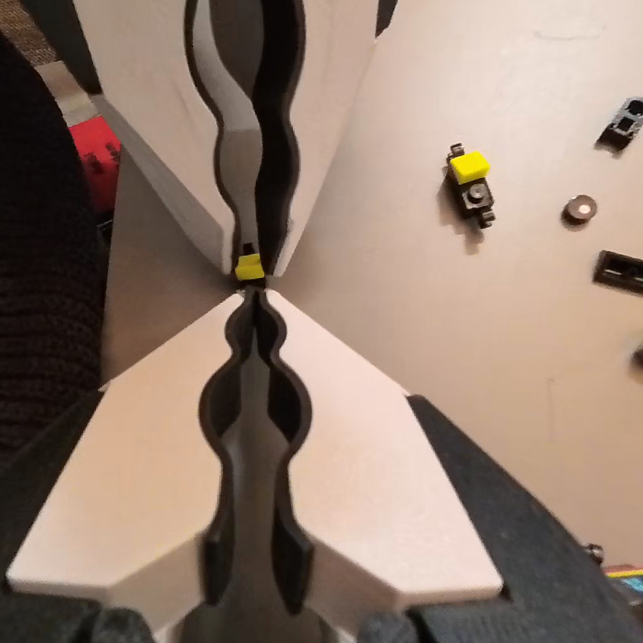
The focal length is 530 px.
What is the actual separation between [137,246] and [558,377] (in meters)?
0.134

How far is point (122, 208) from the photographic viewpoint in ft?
0.572

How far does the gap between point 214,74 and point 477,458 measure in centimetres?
15.9

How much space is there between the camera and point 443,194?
0.170 m

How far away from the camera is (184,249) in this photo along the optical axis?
17.0 centimetres

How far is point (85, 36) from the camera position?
91mm

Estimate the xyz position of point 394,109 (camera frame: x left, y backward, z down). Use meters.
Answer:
(-0.022, -0.179, -0.069)

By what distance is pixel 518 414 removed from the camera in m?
0.152

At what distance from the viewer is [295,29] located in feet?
0.362

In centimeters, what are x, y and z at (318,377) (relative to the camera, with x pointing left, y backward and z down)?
(0.1, -9.9, 1.1)

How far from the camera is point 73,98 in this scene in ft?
0.666

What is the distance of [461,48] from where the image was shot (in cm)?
18.3

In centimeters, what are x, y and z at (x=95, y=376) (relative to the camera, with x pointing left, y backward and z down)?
(7.0, -15.4, 1.7)

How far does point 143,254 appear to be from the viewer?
0.557 ft
